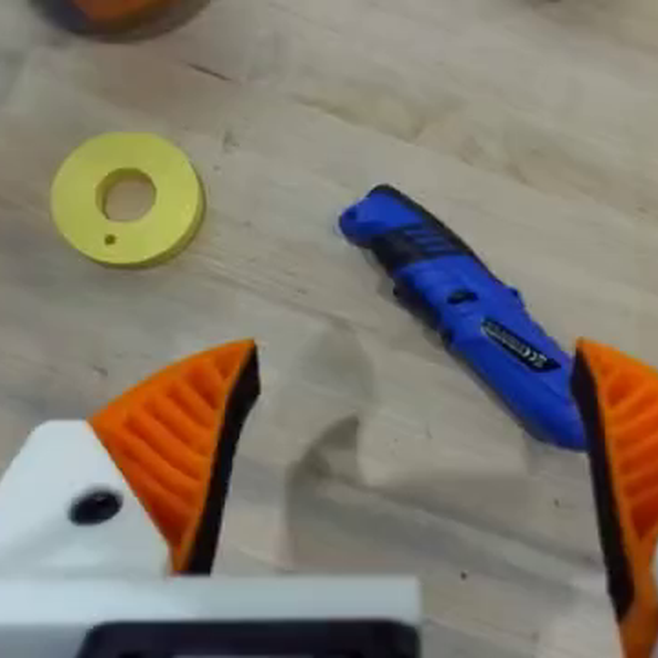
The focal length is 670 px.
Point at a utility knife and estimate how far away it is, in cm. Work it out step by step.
Pixel: (463, 311)
Endpoints: (446, 346), (509, 285)
Size in the image = sqrt((509 - 446)^2 + (346 - 285)^2) = 88 px
Actual size: about 5.3 cm
Depth = focal length * actual size / size in the image = 670 * 5.3 / 88 = 40.4 cm
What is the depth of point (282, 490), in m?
0.40
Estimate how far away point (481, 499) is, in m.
0.41
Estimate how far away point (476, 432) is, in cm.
41.6
